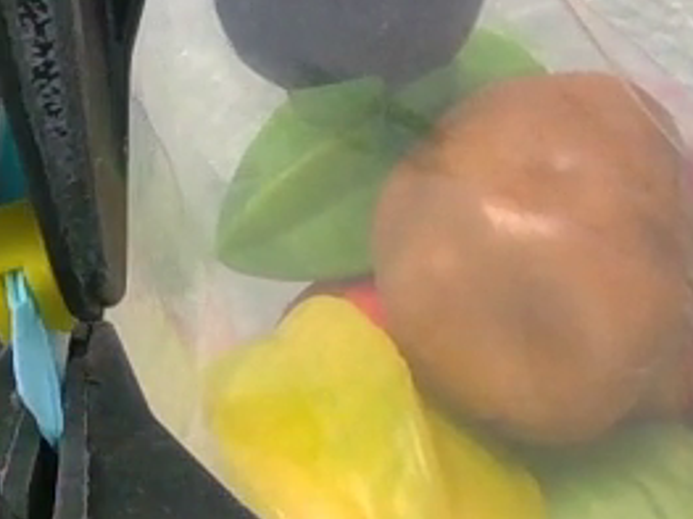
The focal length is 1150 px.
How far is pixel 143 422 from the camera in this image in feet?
0.340

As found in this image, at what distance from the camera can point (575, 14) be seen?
397 millimetres

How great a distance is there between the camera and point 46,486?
9.0cm

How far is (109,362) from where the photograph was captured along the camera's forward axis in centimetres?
12.1

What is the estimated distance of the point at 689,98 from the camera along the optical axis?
38.7cm

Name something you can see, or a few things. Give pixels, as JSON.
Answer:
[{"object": "food", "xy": [533, 259]}]

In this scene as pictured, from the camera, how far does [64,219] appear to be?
105mm

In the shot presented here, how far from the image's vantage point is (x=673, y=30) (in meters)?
0.402
